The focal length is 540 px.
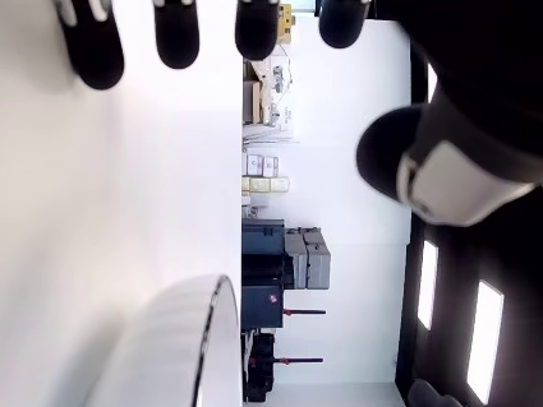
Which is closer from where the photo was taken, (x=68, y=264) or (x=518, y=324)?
(x=68, y=264)

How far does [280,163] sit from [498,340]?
2.111 meters

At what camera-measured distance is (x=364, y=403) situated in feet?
12.911

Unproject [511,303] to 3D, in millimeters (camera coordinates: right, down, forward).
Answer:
(1370, 564, 2761)

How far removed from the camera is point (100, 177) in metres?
0.170

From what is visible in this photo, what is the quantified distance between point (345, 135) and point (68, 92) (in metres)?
3.971

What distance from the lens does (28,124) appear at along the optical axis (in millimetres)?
115

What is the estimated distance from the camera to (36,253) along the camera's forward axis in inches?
4.86

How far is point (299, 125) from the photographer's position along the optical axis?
4.051m

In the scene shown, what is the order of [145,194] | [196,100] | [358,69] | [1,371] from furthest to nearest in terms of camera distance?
[358,69] > [196,100] > [145,194] > [1,371]

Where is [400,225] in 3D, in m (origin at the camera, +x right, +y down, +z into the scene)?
(0.998, 0.167, 4.051)

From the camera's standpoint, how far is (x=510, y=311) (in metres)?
2.764

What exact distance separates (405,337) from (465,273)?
95.5 cm

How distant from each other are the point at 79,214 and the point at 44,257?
1.07 inches

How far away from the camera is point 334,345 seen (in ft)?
13.864

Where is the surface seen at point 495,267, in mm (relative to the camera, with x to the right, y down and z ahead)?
(1371, 389, 3037)

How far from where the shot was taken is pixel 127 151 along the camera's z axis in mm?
201

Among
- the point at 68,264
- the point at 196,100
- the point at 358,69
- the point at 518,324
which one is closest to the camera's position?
the point at 68,264

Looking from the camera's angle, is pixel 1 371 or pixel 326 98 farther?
pixel 326 98

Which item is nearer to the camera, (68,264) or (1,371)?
(1,371)

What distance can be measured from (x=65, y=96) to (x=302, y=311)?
4.167 metres

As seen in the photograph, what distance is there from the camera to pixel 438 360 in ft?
11.730

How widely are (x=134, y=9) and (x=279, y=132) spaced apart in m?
3.888
